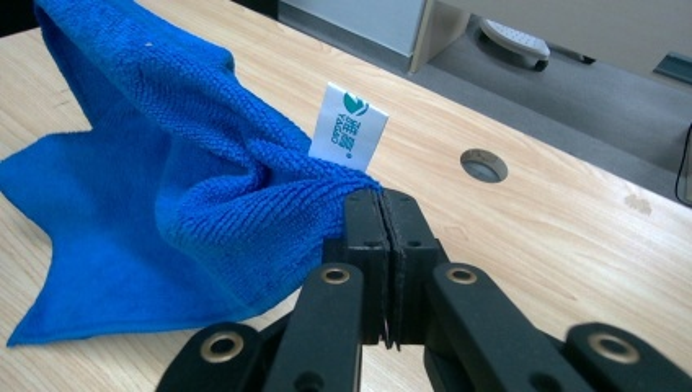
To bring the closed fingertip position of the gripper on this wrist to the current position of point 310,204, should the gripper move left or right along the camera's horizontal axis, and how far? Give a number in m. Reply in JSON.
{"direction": "left", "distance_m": 0.019}

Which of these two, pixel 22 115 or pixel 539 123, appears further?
pixel 539 123

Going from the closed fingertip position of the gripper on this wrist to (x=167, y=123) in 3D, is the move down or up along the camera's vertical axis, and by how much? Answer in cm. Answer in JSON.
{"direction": "up", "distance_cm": 3.5}

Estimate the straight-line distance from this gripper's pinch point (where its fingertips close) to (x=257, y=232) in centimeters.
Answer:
3.8

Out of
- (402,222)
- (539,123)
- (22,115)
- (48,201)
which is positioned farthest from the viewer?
(539,123)

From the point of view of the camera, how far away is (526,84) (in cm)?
162.0

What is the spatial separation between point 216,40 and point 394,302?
49.4 cm

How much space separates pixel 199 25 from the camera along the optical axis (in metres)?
0.497

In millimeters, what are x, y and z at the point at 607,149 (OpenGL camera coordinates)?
(1016, 178, -1362)

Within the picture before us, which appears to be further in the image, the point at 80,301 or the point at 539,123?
the point at 539,123

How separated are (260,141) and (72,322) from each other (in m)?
0.194

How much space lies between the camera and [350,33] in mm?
1619

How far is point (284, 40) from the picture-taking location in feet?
1.622

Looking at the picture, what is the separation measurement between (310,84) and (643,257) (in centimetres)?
37.9

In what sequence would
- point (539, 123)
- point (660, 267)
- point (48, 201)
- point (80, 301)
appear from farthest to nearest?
1. point (539, 123)
2. point (660, 267)
3. point (48, 201)
4. point (80, 301)

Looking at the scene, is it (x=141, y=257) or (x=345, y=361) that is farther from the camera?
(x=141, y=257)

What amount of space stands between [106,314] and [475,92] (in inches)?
62.48

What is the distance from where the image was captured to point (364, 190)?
0.113m

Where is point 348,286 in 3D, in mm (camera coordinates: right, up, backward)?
(1, -17, -66)

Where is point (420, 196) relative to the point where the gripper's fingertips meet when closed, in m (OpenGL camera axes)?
(0.061, 0.005, -0.217)

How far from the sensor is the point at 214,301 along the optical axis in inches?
8.76

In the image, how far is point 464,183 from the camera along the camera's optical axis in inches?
13.66

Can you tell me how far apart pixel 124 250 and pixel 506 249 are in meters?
0.297

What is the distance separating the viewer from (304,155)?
121 mm

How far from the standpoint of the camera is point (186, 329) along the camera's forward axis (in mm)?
228

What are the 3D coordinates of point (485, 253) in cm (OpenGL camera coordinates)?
(11.7, -4.9, -29.6)

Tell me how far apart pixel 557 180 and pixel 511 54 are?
1.709 meters
